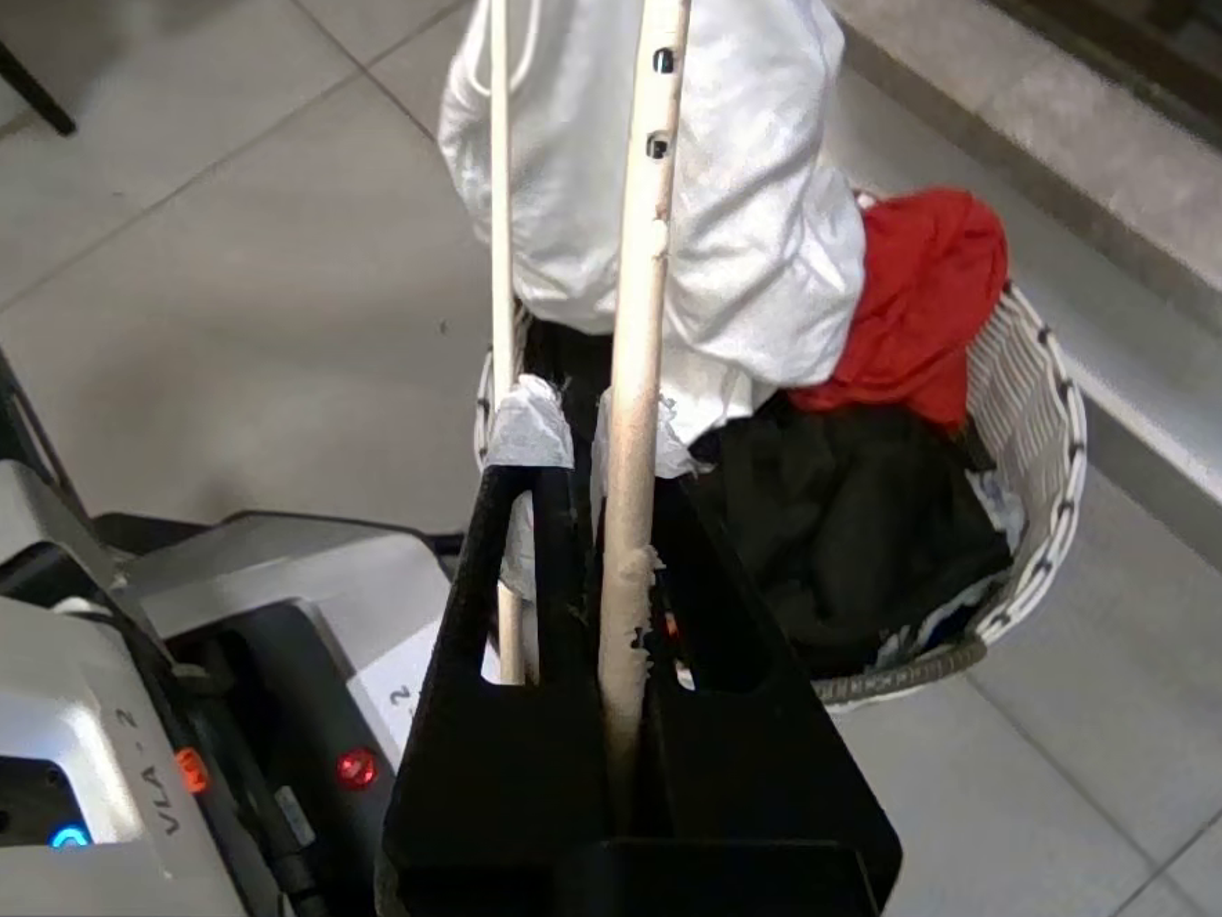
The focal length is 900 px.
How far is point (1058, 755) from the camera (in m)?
0.672
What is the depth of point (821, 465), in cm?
52.7
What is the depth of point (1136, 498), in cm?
75.7
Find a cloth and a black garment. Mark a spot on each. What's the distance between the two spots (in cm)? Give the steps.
Cloth: at (933, 257), depth ≈ 52.6 cm
Black garment: at (866, 537), depth ≈ 48.9 cm
Gap across the image ≈ 17.0 cm
Depth gap = 52.6 − 48.9 = 3.7 cm
Distance = √(gap across the image² + depth gap²) = √(17.0² + 3.7²) = 17.4 cm
